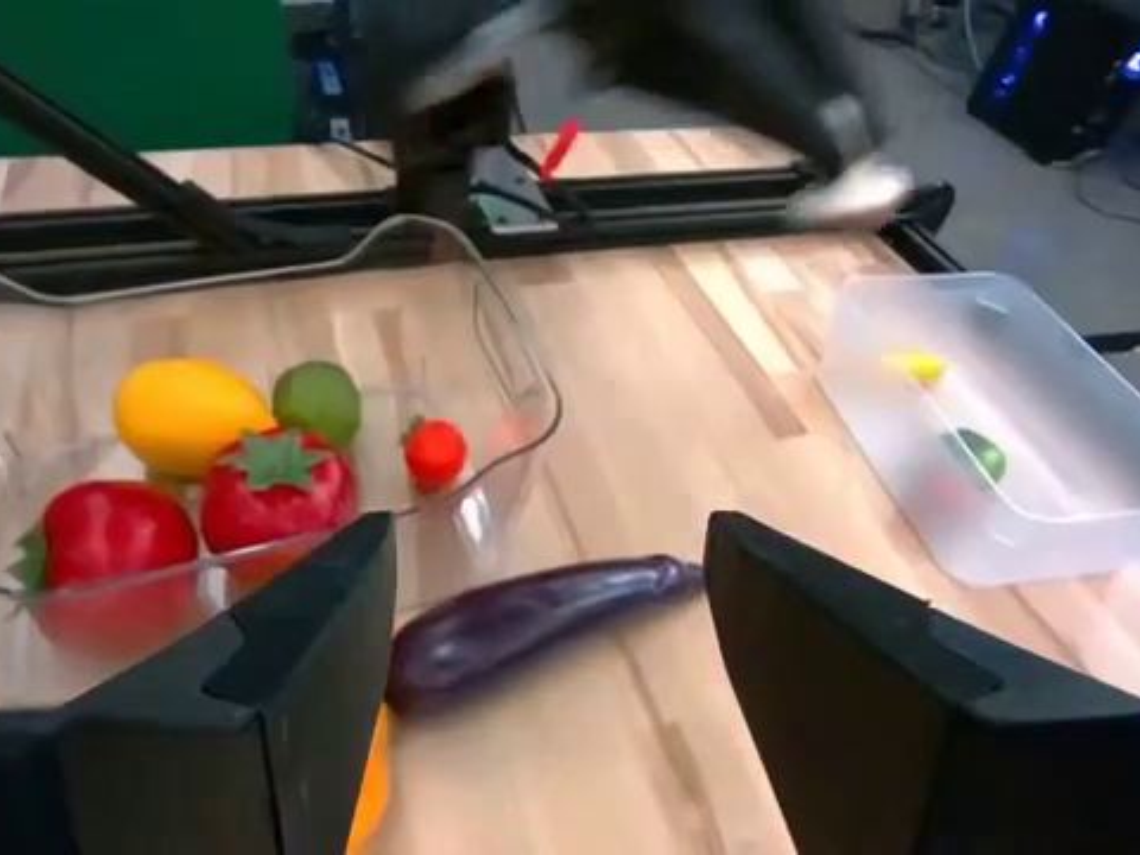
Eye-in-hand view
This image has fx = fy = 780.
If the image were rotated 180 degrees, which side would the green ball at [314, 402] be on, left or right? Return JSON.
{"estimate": "right"}
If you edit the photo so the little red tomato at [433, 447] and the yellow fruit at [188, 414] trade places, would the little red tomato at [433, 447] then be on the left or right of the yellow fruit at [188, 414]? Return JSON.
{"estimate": "left"}
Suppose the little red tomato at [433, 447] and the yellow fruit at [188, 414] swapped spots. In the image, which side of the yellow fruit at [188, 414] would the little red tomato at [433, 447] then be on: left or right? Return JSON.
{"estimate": "left"}
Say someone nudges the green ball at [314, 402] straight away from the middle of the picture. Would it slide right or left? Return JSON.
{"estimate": "left"}
